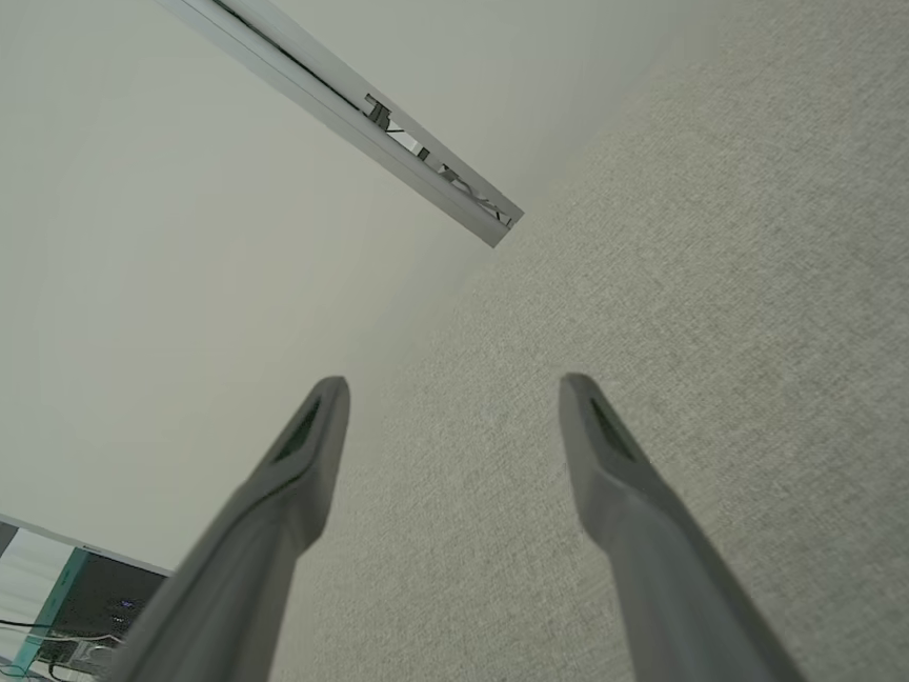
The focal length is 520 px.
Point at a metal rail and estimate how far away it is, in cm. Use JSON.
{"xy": [321, 93], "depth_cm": 62.6}
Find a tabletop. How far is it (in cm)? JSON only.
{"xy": [828, 294], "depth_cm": 16.6}
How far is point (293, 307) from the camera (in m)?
0.772
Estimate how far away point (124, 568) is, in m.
1.655
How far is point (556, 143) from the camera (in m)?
0.676
